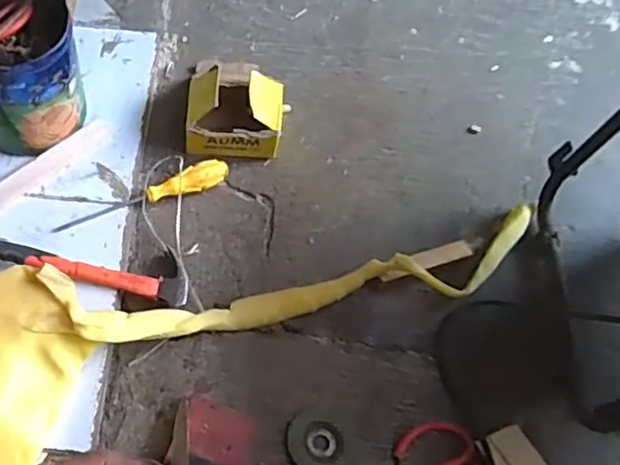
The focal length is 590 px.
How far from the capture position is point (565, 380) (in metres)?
0.70

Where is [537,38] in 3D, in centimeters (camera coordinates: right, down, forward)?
(30.1, -27.1, 96.3)

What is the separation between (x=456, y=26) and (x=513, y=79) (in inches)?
4.45

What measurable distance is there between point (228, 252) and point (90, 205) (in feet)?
0.58

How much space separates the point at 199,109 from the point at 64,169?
18.4 centimetres

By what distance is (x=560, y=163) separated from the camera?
0.74 metres

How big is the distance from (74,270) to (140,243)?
9.4 cm

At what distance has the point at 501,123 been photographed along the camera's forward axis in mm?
873

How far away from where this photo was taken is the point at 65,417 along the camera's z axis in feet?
1.81

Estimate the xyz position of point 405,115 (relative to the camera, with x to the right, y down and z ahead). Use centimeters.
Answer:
(11.4, -15.4, 85.8)

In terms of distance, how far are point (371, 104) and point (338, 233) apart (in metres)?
0.21

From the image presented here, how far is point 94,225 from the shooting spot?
0.67 metres

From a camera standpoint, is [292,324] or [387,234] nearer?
[292,324]

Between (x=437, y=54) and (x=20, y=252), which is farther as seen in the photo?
(x=437, y=54)

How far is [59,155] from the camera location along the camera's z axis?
0.70 metres

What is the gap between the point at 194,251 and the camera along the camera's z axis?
2.268ft

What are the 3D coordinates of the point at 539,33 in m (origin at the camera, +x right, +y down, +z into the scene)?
(0.305, -0.280, 0.971)

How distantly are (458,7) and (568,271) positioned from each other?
17.10 inches

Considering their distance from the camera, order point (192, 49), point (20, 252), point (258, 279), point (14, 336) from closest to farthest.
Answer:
point (14, 336)
point (20, 252)
point (258, 279)
point (192, 49)

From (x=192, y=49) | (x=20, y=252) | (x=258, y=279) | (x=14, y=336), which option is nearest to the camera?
(x=14, y=336)

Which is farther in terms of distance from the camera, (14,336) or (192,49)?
(192,49)

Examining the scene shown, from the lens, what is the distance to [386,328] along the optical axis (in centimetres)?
70.6

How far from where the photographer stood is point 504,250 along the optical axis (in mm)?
752
